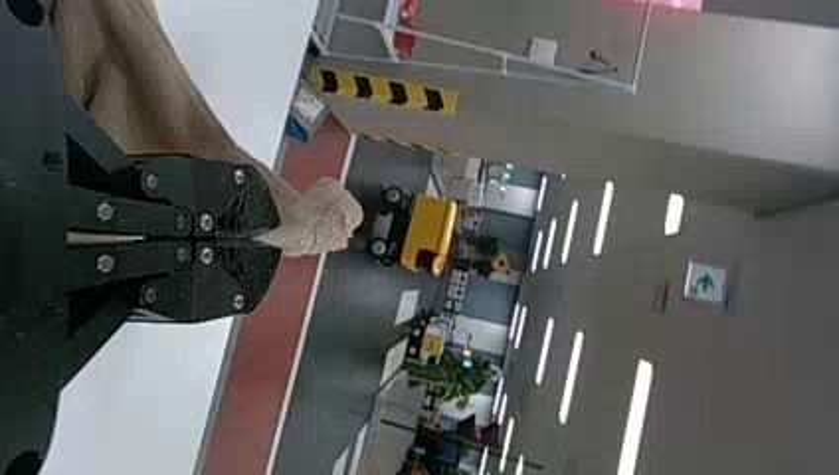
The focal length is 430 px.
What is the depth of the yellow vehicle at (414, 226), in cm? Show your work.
Physical size ≈ 71.1 cm
Endpoints: (405, 266), (422, 195)
Size in pixels = √((422 − 405)² + (266 − 195)²) = 73 px
Distance from the camera = focal length × physical size ÷ size in pixels = 430 × 71.1 ÷ 73 = 418.8 cm
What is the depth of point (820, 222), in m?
2.156
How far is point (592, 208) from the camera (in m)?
7.274
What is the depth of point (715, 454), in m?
2.571
